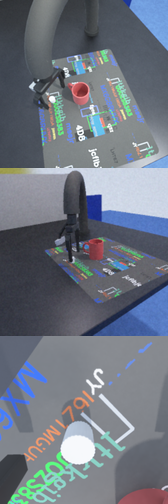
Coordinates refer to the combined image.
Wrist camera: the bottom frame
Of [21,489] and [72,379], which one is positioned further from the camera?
[21,489]

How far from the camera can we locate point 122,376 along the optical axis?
3.22 inches

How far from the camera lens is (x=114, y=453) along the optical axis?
10.6 centimetres

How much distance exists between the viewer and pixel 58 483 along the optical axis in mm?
120

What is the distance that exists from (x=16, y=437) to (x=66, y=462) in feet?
0.168

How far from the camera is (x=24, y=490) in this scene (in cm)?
12.4

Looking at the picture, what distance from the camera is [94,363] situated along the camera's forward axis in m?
0.079

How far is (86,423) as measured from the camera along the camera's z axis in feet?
0.311

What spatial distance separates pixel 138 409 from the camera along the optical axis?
9.1 cm

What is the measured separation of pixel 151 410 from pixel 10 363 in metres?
0.111

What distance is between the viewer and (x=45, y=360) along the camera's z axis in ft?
0.257

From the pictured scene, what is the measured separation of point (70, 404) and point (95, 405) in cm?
2.0

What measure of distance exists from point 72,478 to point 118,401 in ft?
0.292

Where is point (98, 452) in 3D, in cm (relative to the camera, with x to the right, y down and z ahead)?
(1.4, 3.0, 10.6)

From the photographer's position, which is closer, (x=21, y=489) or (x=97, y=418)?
(x=97, y=418)

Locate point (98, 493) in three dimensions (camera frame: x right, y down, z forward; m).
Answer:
(0.016, 0.081, 0.125)
